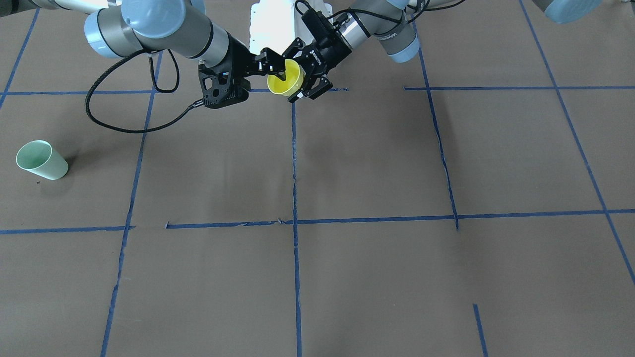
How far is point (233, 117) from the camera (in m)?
0.95
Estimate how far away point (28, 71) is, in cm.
97.8
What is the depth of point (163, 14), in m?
0.47
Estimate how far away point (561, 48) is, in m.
1.12
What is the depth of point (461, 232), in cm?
84.3
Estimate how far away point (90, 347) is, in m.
0.70
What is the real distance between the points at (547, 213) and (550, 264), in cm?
13.3
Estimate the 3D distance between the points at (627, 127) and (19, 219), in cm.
164.6
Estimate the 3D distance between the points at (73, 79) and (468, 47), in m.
1.20
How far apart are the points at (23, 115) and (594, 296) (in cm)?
150.5
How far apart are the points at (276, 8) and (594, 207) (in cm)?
98.7
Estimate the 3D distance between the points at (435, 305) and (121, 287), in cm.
69.9
